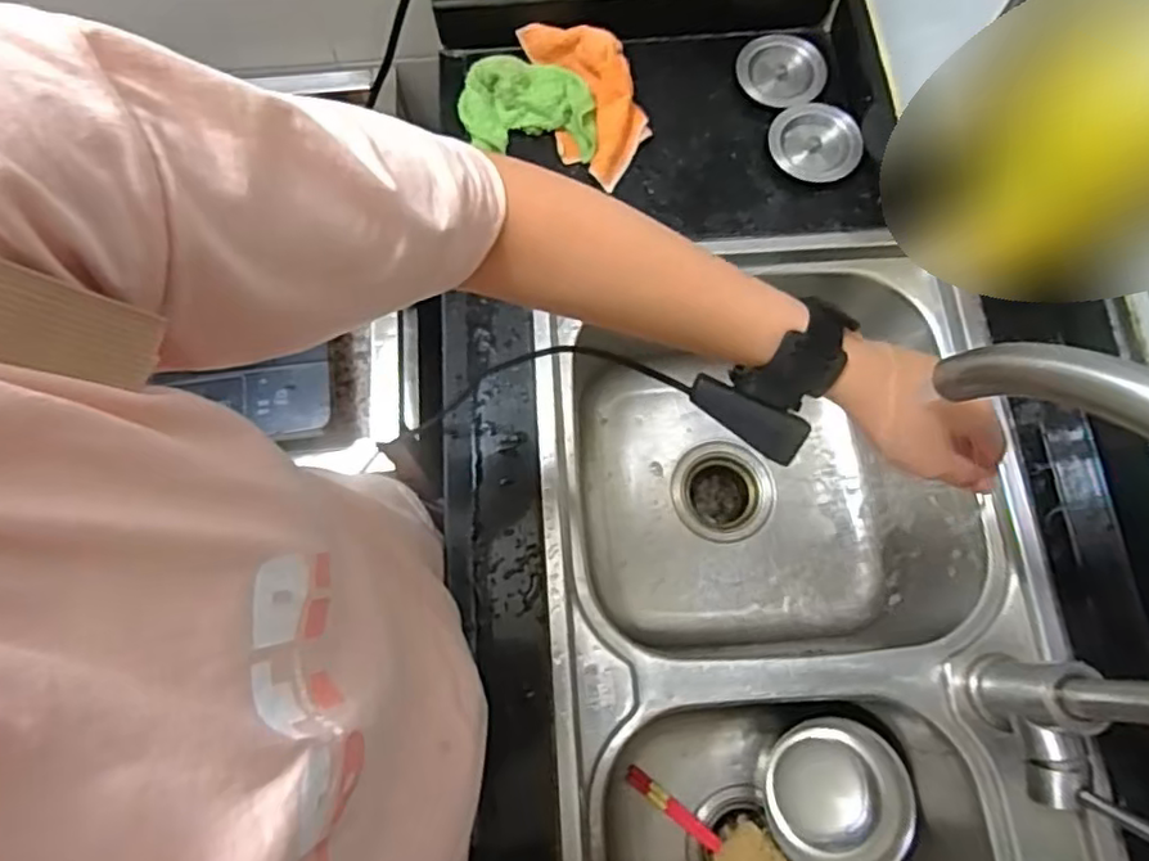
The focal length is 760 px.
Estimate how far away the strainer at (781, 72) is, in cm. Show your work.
Edge pixels: (735, 72), (828, 72)
Real size: about 9.0 cm
Apparent size = 828 - 735 = 93 px
Distance from the camera = focal length * real size / apparent size = 760 * 9.0 / 93 = 73.5 cm
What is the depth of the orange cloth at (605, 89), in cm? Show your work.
Edge pixels: (551, 26), (612, 193)
Real size: about 16.8 cm
Apparent size = sqrt((612 - 551)^2 + (193 - 26)^2) = 178 px
Distance from the camera = focal length * real size / apparent size = 760 * 16.8 / 178 = 71.7 cm
